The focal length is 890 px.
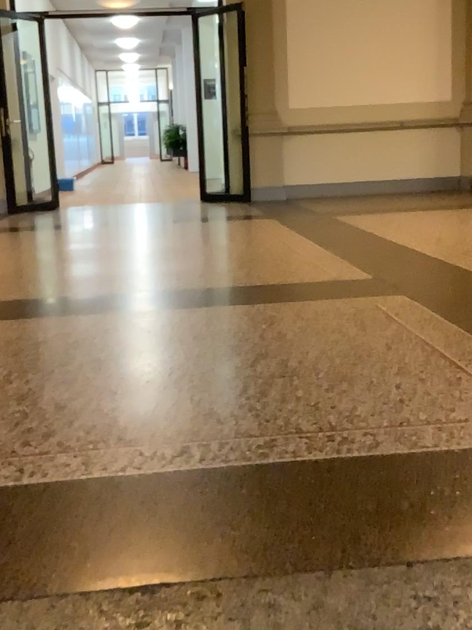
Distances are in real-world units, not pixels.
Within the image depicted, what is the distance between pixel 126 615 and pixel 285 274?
10.7 feet

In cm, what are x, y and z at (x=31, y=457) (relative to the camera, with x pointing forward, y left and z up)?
(224, 51, -36)

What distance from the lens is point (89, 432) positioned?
241 centimetres

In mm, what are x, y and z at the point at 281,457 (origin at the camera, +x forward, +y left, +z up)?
(2185, -109, -346)

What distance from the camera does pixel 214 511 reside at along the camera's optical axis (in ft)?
6.25

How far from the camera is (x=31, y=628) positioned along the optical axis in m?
1.48

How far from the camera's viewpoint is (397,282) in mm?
4335

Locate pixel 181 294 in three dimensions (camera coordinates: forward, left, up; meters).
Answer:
(4.26, 0.26, 0.10)

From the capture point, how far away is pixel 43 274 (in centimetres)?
485

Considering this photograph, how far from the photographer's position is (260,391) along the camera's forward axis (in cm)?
275

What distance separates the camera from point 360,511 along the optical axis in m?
1.88

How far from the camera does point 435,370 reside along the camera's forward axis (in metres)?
2.92

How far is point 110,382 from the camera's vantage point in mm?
2887
